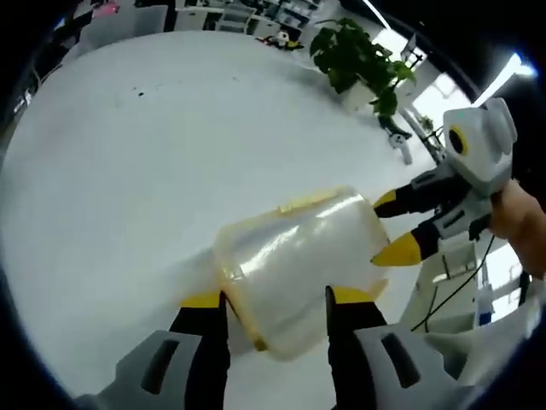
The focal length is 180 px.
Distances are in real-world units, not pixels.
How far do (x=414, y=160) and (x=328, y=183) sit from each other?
710 mm

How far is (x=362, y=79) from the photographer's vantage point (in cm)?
39.8

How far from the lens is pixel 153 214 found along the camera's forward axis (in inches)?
6.21

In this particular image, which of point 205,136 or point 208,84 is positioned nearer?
point 205,136

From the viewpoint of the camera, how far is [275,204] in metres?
0.227

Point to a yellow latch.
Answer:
(306, 202)

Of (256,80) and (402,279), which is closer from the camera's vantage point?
(402,279)

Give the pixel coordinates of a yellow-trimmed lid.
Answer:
(299,260)

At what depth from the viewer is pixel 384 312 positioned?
22.5 cm

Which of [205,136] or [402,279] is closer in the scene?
[205,136]

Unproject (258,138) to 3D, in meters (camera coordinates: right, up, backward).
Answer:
(-0.029, 0.104, -0.267)

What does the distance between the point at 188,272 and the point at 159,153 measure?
5.92 inches

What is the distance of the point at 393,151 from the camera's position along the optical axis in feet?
1.768

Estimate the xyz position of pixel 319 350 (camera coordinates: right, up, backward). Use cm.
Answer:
(5.1, -17.5, -16.3)

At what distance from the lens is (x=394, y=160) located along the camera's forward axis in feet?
1.642

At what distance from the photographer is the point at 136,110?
7.63 inches

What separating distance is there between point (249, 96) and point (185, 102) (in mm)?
131

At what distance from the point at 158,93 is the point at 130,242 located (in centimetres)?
26.3

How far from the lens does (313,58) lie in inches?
18.11
